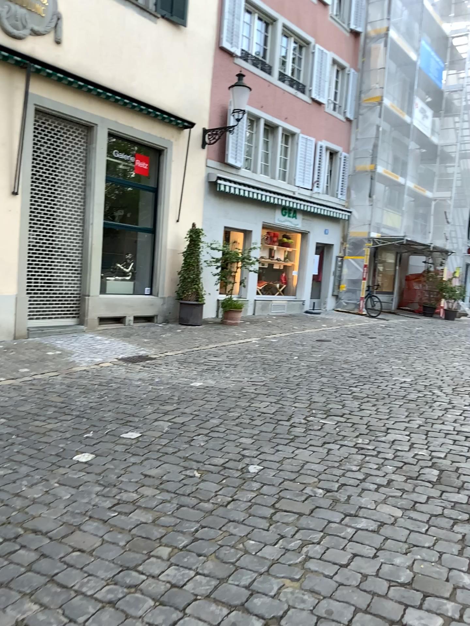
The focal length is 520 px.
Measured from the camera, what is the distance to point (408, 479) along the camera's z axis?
3334 millimetres

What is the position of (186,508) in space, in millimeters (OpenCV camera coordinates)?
(-280, 1109, 2928)

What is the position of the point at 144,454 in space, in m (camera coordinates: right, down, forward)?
(-0.66, 1.04, 3.79)

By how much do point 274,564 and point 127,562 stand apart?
672 mm

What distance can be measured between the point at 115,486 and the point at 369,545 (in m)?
1.56

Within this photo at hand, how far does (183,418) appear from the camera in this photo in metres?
4.72

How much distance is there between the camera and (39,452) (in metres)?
3.85

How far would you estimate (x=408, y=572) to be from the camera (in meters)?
2.32

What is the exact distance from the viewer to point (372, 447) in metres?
3.93

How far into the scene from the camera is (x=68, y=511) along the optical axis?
115 inches

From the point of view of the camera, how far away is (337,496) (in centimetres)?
307

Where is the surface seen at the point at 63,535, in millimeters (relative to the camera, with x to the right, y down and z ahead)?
(-876, 1141, 2652)

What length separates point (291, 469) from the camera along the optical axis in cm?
350

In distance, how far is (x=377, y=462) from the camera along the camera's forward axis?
363 cm
